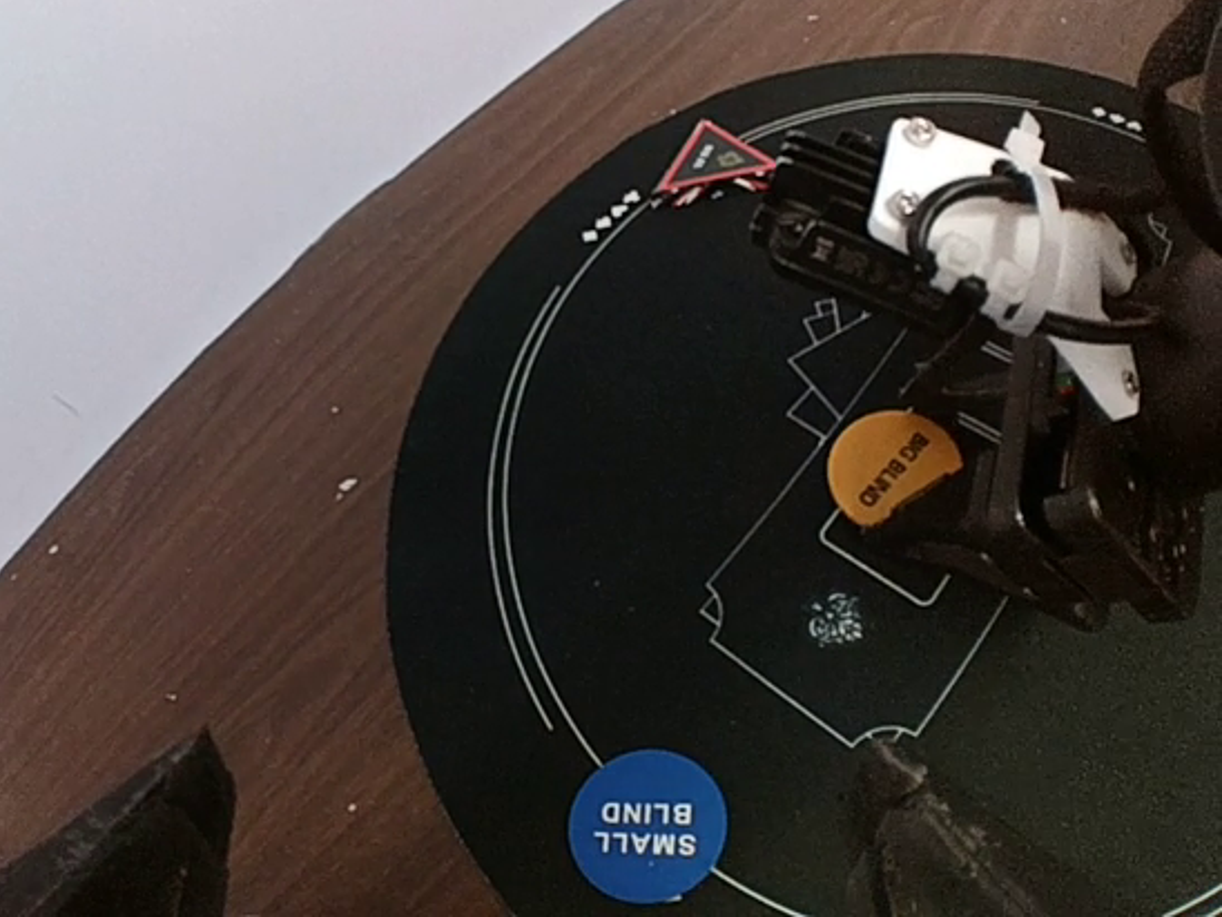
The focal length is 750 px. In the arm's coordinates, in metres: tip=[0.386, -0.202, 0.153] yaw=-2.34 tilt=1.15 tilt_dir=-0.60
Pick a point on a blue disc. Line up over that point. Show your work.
Blue disc: at (650, 815)
Going straight down, the gripper lands at: (691, 860)
Offset right in the image: about -0.012 m
Offset up in the image: about 0.016 m
Image right, in the arm's axes = (cos(yaw), sin(yaw)) = (cos(-2.34), sin(-2.34)) = (-0.696, -0.718)
Image up, in the arm's axes = (-sin(yaw), cos(yaw)) = (0.718, -0.696)
Move = offset right * image right + offset up * image up = -0.012 * (-0.696, -0.718) + 0.016 * (0.718, -0.696) = (0.020, -0.003) m
Goal = tip + move = (0.386, -0.202) + (0.020, -0.003) = (0.406, -0.205) m
Distance to move = sqrt(0.020^2 + (-0.003)^2) = 0.02022 m
Lined up to begin with (within 0.02 m)? 0.02022 >= 0.02, so no
